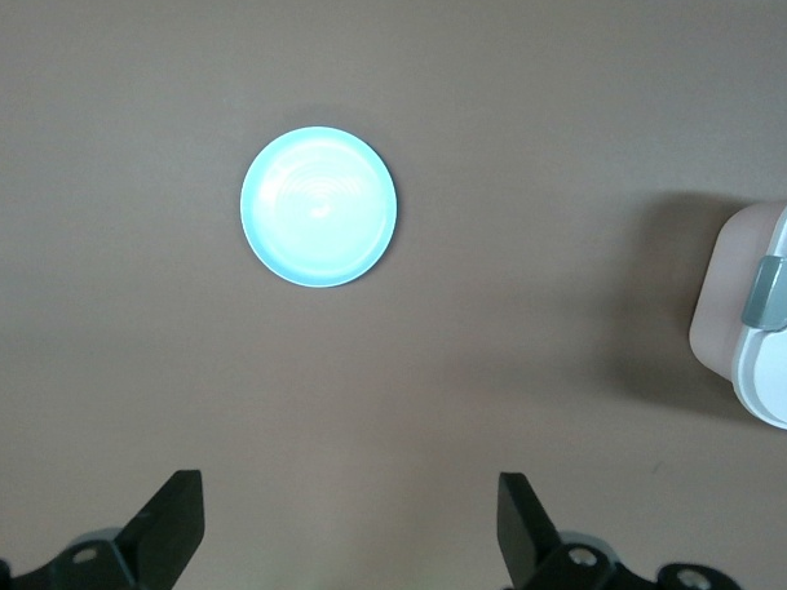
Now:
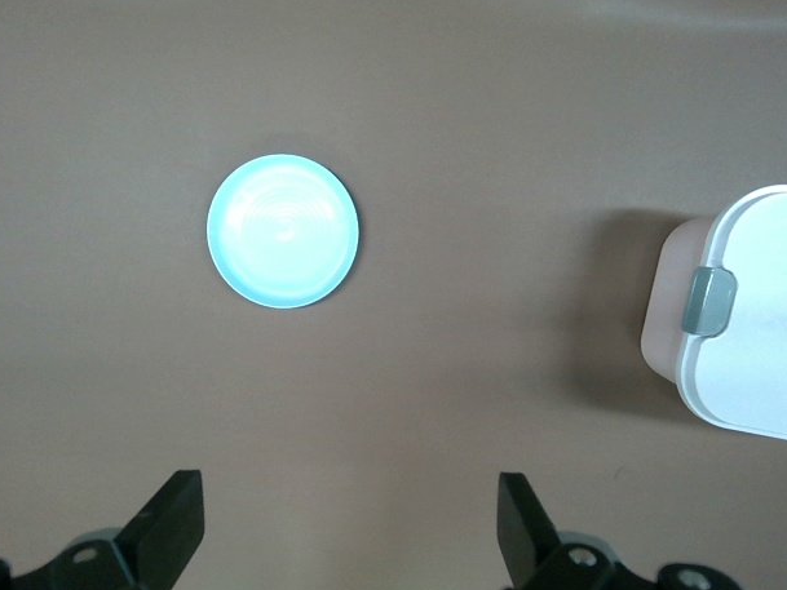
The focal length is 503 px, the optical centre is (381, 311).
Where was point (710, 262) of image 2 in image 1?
[778, 251]
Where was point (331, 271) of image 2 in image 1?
[366, 250]
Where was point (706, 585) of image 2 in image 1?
on the gripper
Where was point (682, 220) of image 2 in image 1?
[744, 204]
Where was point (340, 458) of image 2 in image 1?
[369, 442]
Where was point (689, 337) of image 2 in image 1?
[750, 331]
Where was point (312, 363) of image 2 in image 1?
[343, 344]
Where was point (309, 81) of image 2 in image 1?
[349, 50]
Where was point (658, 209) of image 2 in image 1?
[716, 193]
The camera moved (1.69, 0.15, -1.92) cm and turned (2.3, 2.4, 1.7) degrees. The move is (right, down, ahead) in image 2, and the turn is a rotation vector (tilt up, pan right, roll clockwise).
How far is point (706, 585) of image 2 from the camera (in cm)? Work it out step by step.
In image 1: it moves with the camera, so can't triangulate
Estimated depth ≈ 9.4 cm
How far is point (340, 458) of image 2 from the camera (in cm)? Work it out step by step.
In image 1: (369, 442)
Lens distortion: small
With the camera's turn undone = (369, 442) rotated by (-2.3, -2.4, -1.7) degrees = (352, 465)
Parallax in x = 352 - 340 = 12 px
Pixels from centre = 352 - 381 = -29 px
Depth = (focal length · move right - pixels from centre · move ahead) / parallax = (503 · 1.69 - (-29) · (-1.92)) / 12 = (850.07 - 55.68) / 12 = 794.39 / 12 = 66.2 cm
